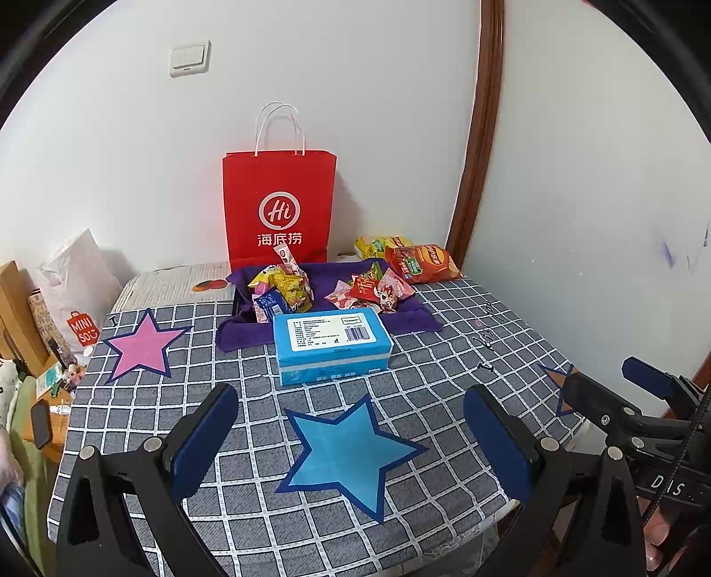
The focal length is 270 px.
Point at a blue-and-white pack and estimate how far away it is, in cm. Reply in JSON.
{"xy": [324, 345], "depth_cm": 35.1}
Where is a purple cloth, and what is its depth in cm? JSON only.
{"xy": [240, 331], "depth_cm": 39.4}
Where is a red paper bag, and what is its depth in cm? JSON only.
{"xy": [277, 193], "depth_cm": 49.1}
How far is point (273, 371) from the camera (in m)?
0.373
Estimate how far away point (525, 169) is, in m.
0.568
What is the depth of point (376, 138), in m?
0.597
